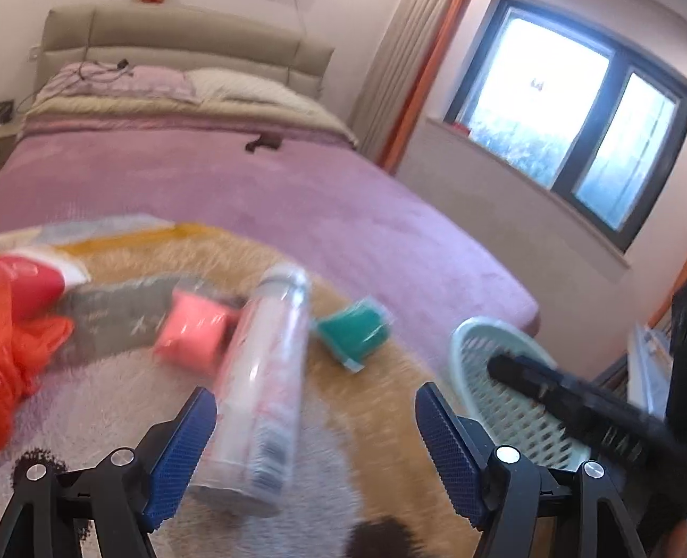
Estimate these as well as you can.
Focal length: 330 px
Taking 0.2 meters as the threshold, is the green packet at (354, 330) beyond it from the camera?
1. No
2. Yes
2
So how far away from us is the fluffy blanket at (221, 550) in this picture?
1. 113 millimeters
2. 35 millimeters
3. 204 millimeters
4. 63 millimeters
1
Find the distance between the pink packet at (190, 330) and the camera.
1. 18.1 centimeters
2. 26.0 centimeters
1
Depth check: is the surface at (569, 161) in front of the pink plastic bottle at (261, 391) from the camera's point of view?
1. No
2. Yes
1
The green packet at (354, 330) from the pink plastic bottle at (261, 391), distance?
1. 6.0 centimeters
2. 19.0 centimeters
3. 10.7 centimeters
3
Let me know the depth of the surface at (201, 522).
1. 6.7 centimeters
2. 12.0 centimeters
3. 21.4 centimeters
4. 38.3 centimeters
2
